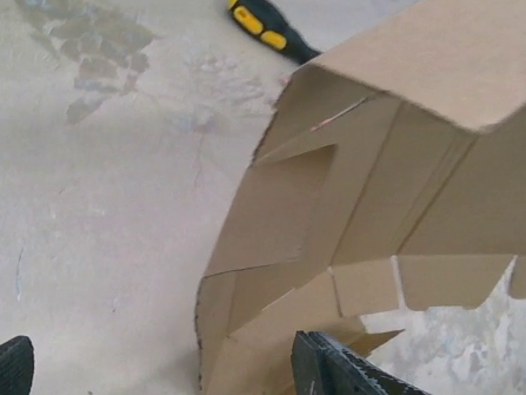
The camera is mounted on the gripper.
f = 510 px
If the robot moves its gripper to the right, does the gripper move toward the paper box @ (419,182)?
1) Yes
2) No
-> 1
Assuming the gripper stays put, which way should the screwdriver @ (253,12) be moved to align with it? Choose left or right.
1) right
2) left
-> 2
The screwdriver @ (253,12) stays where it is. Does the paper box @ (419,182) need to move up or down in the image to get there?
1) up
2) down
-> 1
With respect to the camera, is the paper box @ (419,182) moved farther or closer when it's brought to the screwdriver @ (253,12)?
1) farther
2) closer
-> 1
